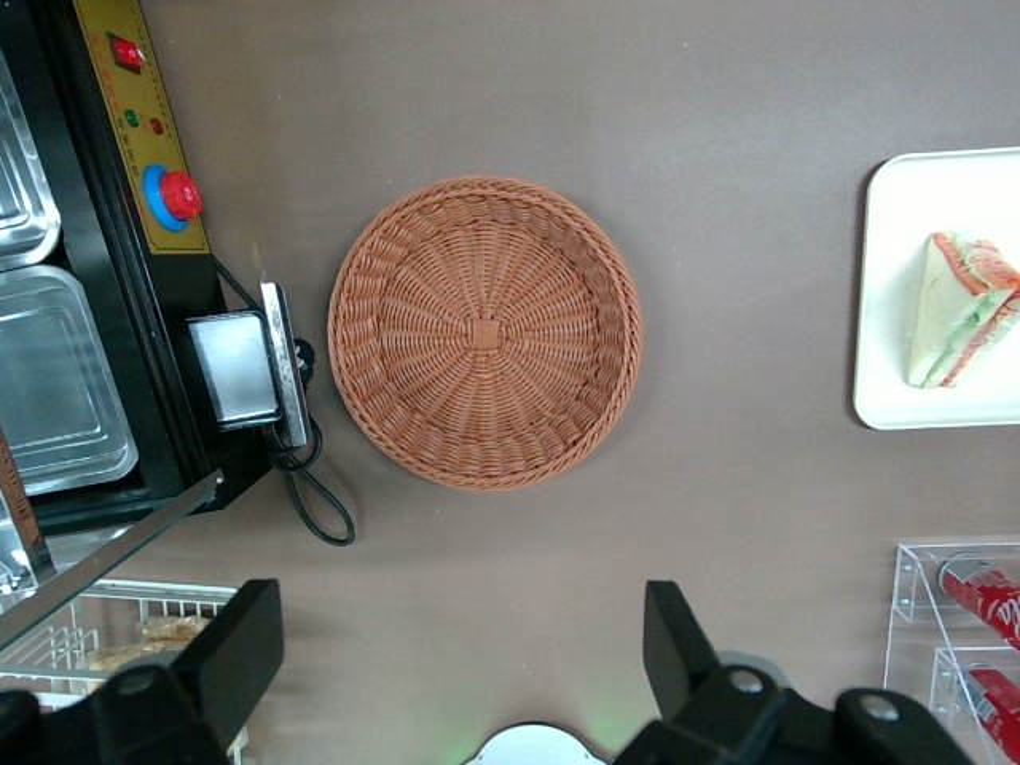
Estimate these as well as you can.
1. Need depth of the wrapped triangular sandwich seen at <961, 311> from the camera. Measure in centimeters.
52.4 centimeters.
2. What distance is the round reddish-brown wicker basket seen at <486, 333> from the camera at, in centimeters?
61.0 centimeters.
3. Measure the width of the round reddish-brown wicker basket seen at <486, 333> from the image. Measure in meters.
0.288 meters.
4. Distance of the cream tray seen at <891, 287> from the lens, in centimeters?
59.9 centimeters.
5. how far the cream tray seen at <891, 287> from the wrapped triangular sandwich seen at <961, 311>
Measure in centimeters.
8.3 centimeters.
